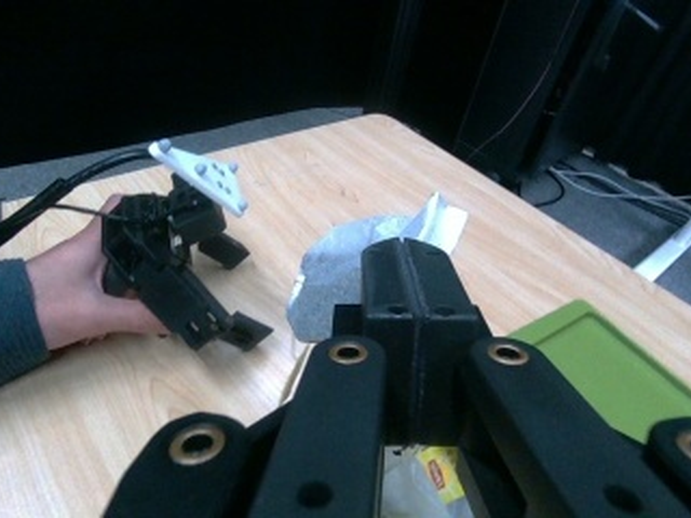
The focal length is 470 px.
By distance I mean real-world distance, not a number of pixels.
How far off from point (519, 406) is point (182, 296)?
26.4 centimetres

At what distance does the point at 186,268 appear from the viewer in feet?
1.030

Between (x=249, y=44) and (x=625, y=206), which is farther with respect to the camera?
(x=625, y=206)

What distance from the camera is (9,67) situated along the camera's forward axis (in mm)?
1170

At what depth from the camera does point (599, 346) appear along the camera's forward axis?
0.246 metres

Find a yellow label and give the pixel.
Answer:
[432, 471]

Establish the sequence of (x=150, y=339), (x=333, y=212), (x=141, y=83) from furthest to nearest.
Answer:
(x=141, y=83), (x=333, y=212), (x=150, y=339)

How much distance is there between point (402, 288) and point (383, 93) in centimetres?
159.9

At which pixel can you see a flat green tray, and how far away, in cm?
(610, 365), 23.7 cm

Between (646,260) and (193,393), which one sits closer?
(193,393)

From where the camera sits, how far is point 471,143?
5.616ft

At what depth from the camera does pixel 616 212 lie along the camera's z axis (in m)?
1.836

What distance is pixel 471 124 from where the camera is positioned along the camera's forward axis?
1.685 metres

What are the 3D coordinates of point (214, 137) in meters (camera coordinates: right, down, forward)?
(-0.472, -0.443, 1.708)

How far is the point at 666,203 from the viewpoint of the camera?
1831mm

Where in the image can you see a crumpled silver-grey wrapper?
[346,268]

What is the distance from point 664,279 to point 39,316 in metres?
1.767

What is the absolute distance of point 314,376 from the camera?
67 mm

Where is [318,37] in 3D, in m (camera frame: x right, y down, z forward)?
(-0.098, -0.817, 1.728)

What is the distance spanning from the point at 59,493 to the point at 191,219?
0.172 meters
